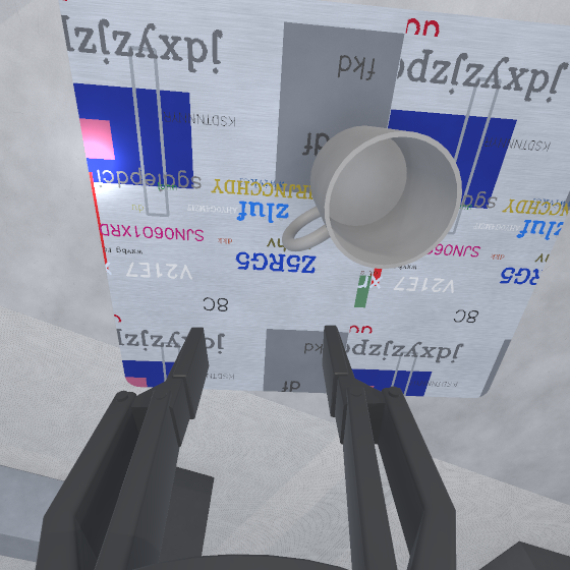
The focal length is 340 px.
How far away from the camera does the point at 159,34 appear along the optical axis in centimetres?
25.5

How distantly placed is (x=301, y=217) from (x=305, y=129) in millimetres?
73

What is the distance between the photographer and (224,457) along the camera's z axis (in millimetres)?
1506

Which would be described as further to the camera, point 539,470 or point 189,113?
point 539,470

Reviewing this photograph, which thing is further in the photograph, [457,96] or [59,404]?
[59,404]

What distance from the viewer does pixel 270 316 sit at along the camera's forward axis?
0.369 meters

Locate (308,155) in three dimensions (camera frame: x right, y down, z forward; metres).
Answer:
(0.021, -0.113, 0.297)

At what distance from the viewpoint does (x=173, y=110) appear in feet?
0.913

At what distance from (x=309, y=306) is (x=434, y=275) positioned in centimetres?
13.2

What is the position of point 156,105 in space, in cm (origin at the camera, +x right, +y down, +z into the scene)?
(-10.4, -14.5, 27.6)

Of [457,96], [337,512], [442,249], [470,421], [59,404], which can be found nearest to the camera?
[457,96]

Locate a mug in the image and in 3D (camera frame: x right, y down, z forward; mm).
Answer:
[381, 196], at (87, -80, 311)

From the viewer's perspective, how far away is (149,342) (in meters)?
0.380

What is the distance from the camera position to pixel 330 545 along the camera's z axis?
6.056 feet

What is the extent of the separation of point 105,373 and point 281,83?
1.300 meters

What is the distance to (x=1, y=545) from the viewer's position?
1.342 metres

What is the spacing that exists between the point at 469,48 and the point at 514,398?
398mm

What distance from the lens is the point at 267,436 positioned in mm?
1453
